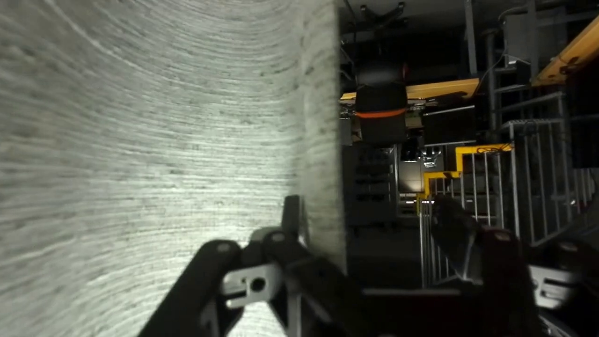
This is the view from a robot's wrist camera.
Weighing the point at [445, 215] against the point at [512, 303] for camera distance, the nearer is the point at [512, 303].
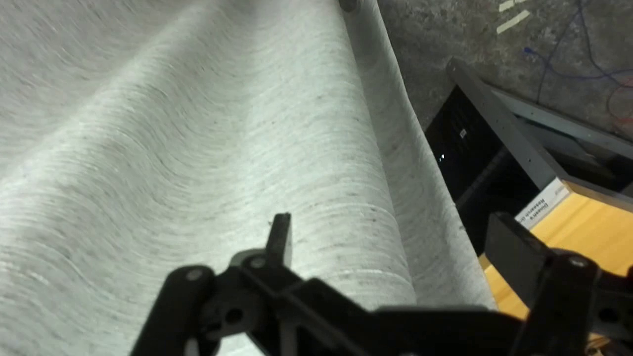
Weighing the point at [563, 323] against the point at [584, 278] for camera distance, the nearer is the point at [563, 323].
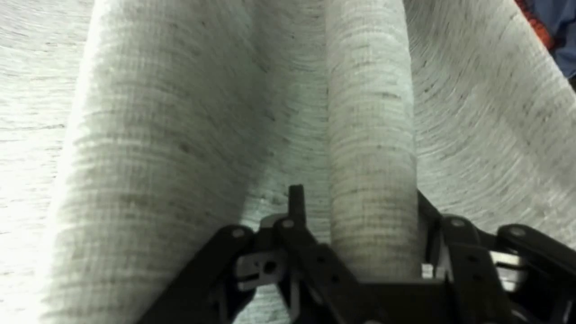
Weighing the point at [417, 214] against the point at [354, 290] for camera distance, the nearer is the point at [354, 290].
